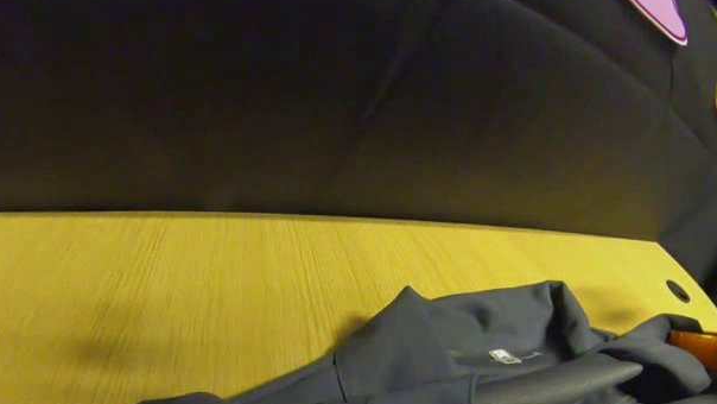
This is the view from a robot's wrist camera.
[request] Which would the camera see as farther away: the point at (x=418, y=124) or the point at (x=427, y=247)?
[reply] Comparing the point at (x=418, y=124) with the point at (x=427, y=247), the object at greater depth is the point at (x=427, y=247).
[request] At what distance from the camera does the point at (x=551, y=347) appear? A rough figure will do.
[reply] The photo places the point at (x=551, y=347) at a depth of 244 mm.
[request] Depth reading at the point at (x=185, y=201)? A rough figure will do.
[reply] The point at (x=185, y=201) sits 295 mm from the camera.
